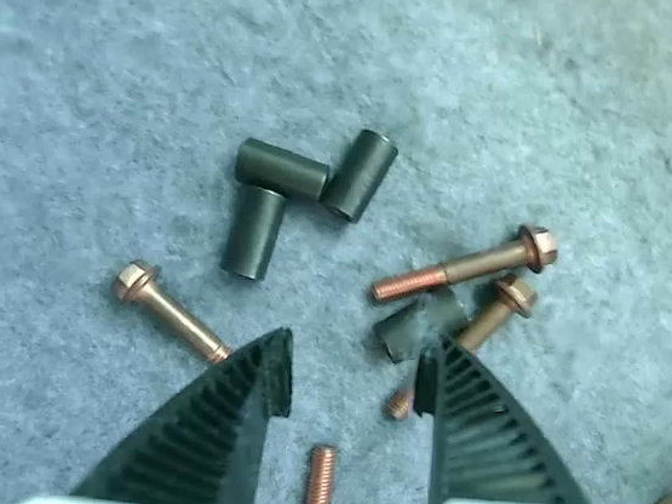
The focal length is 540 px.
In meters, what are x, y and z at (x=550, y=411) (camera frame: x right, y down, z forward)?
(0.088, 0.065, 0.226)

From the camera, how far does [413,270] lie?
22.2 cm

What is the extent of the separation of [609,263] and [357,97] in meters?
0.127

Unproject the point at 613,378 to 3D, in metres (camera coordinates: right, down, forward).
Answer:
(0.115, 0.053, 0.229)

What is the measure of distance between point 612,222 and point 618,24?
88mm

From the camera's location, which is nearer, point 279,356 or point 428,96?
point 279,356

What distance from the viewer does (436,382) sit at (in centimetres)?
11.2

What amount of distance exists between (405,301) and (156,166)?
11.4 centimetres

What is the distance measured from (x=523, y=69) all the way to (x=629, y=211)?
0.248 ft

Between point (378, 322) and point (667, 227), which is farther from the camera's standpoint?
point (667, 227)

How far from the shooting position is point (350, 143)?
0.739ft

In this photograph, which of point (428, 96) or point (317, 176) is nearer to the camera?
point (317, 176)

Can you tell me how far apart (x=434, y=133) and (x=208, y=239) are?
0.337 feet

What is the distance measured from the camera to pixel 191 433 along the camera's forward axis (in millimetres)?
93

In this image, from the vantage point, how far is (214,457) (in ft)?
0.292

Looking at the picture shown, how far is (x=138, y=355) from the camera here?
0.213 metres

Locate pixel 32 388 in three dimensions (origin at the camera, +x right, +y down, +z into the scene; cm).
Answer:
(-11.5, 5.2, 20.8)

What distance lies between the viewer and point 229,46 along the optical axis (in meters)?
0.223

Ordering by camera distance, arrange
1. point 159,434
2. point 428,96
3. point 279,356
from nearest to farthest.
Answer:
point 159,434
point 279,356
point 428,96

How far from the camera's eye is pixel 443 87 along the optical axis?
9.06 inches

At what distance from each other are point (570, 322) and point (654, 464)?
0.224ft

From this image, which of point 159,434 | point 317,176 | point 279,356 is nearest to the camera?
point 159,434

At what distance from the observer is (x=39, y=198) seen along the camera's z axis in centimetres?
21.2
